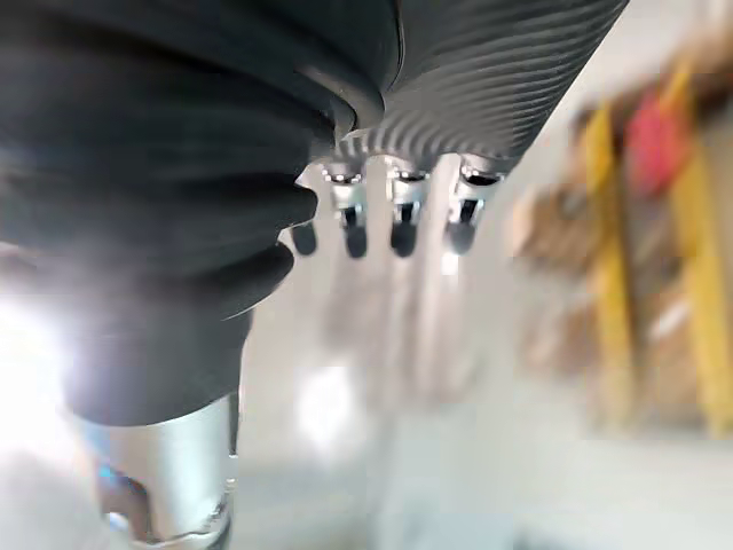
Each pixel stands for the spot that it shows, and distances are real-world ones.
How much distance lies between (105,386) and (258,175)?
0.158 feet

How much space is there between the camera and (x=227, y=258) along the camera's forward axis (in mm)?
65

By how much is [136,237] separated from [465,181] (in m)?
0.123

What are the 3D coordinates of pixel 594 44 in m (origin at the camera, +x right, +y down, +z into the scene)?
(0.051, -0.053, 0.073)

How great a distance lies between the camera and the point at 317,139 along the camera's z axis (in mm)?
69

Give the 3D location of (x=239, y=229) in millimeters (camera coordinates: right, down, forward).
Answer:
(-21, -11, 62)

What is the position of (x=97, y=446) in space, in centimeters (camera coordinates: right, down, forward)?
(-5.2, 3.1, 6.9)

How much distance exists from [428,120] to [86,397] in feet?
0.325

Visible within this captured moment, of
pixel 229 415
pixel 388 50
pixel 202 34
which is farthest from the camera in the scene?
pixel 229 415

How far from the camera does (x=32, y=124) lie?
0.126 ft

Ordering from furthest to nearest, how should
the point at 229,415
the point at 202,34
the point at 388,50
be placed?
the point at 229,415 → the point at 388,50 → the point at 202,34

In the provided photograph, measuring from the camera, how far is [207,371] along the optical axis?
0.073 metres

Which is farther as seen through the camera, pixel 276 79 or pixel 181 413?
pixel 181 413

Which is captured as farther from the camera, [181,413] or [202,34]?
[181,413]

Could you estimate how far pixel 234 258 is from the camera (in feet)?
0.220

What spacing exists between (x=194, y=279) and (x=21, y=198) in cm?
2.5

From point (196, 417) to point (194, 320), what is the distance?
1.14 inches

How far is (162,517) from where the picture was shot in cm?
8.7

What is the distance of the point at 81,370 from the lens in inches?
2.44

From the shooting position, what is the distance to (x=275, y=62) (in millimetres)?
51

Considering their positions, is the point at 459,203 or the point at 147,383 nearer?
the point at 147,383

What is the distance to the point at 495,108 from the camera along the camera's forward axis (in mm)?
86

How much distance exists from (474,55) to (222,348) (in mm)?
80
